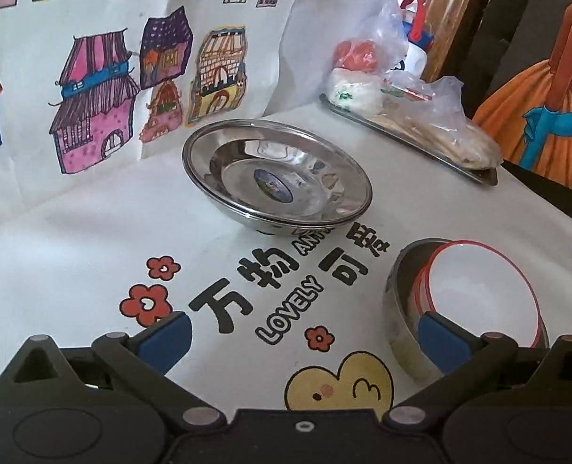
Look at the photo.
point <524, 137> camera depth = 86.6 centimeters
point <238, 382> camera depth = 17.8 centimeters
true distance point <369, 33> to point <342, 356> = 50.8 centimeters
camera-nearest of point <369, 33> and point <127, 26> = point <127, 26>
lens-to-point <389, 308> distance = 19.0 centimeters
